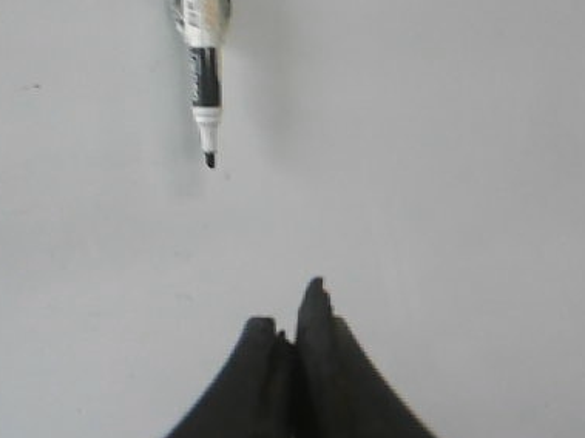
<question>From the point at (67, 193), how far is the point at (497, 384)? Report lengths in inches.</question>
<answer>10.9 inches</answer>
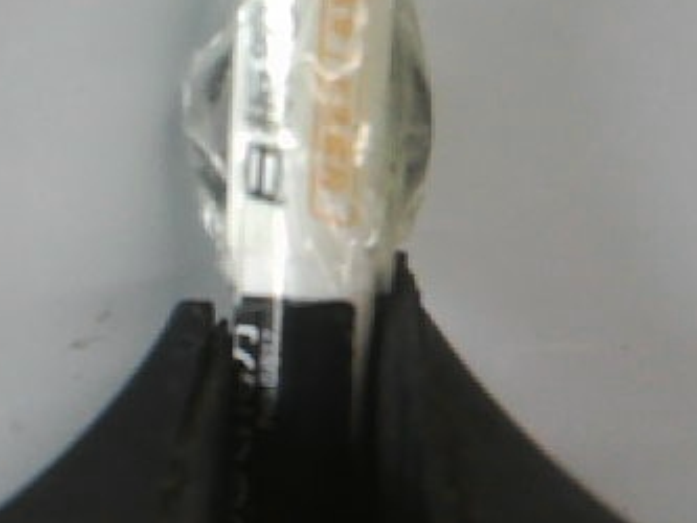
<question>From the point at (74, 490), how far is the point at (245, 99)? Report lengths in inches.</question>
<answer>1.9 inches</answer>
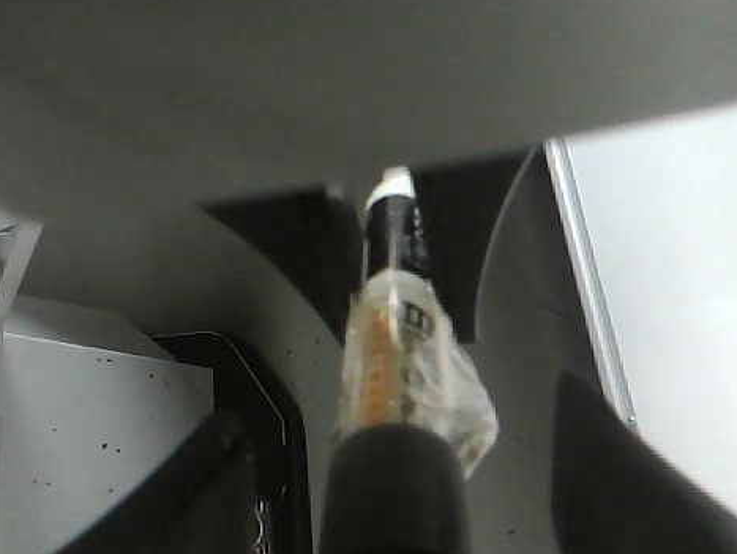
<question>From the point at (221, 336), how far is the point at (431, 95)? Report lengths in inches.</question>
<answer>40.3 inches</answer>
